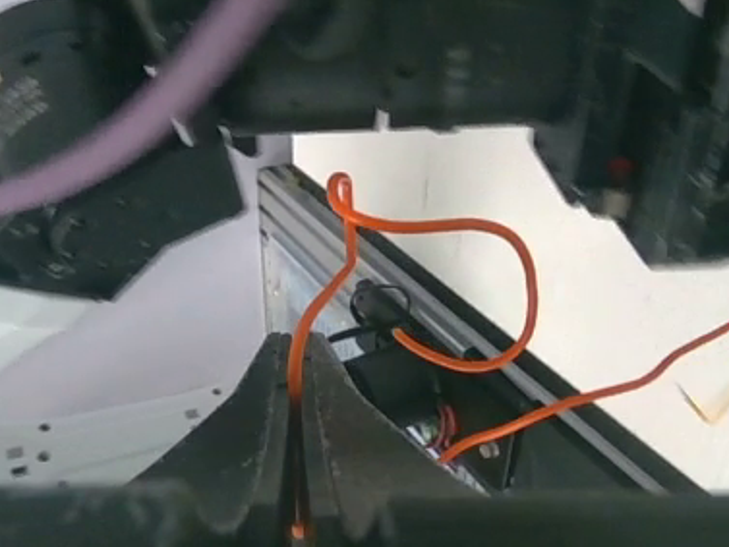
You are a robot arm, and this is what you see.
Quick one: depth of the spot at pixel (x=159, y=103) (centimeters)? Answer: 17.3 cm
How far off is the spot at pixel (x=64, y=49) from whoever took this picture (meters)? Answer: 0.192 m
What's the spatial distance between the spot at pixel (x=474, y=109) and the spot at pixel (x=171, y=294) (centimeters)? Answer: 64.3 cm
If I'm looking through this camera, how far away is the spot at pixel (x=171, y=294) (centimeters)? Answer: 81.2 cm
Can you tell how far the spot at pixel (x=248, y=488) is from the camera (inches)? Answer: 2.9 in
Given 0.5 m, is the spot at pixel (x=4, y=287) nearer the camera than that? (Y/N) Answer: Y
